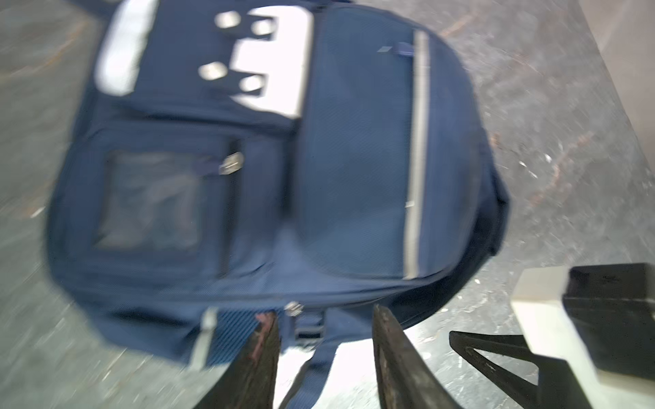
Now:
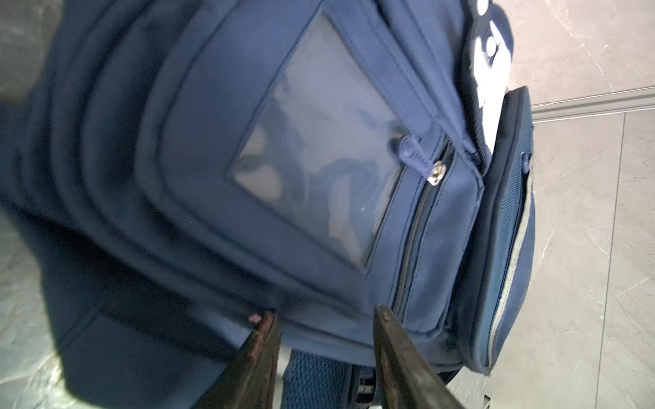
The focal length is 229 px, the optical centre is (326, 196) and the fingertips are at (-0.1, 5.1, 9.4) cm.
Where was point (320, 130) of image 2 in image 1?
[141, 196]
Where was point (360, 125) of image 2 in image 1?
[166, 178]
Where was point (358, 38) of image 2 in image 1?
[138, 143]
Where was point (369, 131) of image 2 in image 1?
[173, 176]
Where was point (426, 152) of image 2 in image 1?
[215, 158]
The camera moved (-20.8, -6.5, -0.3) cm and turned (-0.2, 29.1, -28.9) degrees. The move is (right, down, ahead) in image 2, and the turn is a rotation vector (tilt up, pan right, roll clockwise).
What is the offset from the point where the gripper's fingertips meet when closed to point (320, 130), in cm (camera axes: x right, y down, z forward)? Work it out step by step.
Match in image 1: (141, 196)
Lens distortion: small
Without the rotation = (141, 196) rotated by (0.2, -29.1, 28.9) degrees = (-166, -33)
Shift in x = -166 - 320 = -486 px
Pixels from centre = -166 - 326 = -492 px
Depth = (focal length × move right - pixels from centre × move ahead) / shift = (229 × (-20.8) - (-492) × (-0.3)) / (-486) = (-4763.2 - 147.6) / (-486) = -4910.8 / (-486) = 10.1 cm
Right of the camera ≈ -0.2 cm
Down from the camera ≈ -2.7 cm
From the fingertips = (right, down, depth) - fingertips = (-0.2, -2.7, 10.1) - (-0.1, 5.1, 9.4) = (-0.1, -7.8, 0.7) cm
If I closed now, would that point be between the fingertips? no
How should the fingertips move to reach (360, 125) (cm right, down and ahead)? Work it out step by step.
Match in image 1: (166, 178)
Lens distortion: small
Without the rotation = (166, 178) rotated by (0.2, -29.1, 28.9) degrees = (-65, -16)
Shift in x = -65 - 360 = -425 px
Pixels from centre = -65 - 326 = -391 px
Depth = (focal length × move right - pixels from centre × move ahead) / shift = (229 × (-20.8) - (-391) × (-0.3)) / (-425) = (-4763.2 - 117.3) / (-425) = -4880.5 / (-425) = 11.5 cm
Right of the camera ≈ 1.7 cm
Down from the camera ≈ -3.3 cm
From the fingertips = (right, down, depth) - fingertips = (1.7, -3.3, 11.5) - (-0.1, 5.1, 9.4) = (1.8, -8.4, 2.1) cm
If I closed now, would that point be between the fingertips? no
